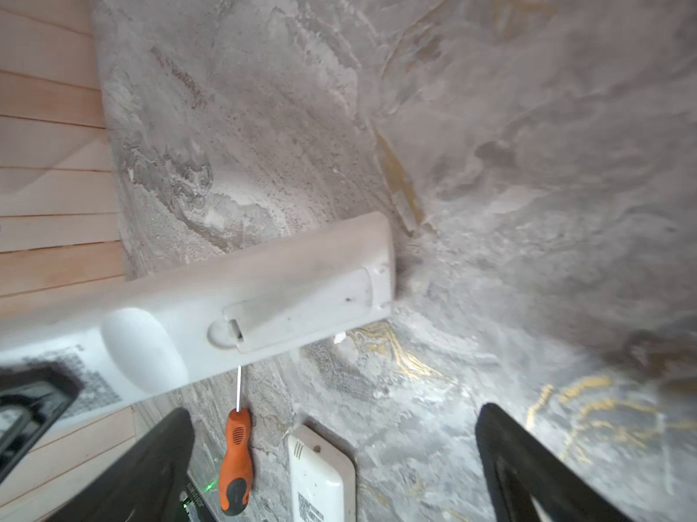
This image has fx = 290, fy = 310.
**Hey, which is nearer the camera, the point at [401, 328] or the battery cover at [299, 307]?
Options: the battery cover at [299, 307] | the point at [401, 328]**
the battery cover at [299, 307]

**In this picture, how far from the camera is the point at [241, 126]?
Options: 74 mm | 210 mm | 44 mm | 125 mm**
210 mm

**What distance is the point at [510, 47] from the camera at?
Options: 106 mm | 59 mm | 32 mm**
106 mm

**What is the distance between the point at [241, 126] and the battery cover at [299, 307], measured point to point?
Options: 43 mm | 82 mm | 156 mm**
156 mm

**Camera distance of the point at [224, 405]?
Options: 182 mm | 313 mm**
313 mm

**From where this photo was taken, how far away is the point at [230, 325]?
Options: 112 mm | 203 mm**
112 mm

